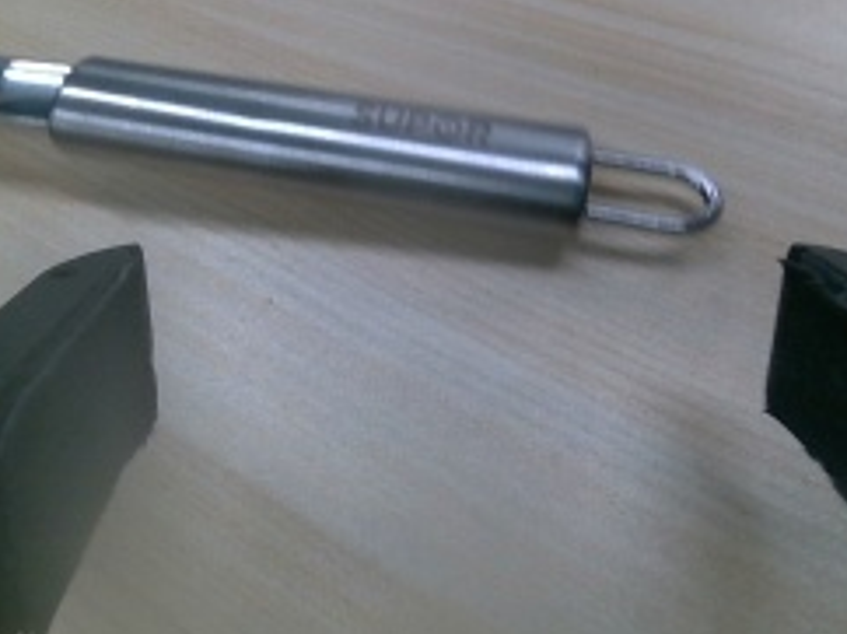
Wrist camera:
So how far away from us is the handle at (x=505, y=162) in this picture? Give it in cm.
13.5

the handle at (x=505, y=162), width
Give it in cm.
1.6

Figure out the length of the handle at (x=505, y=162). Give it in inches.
5.1

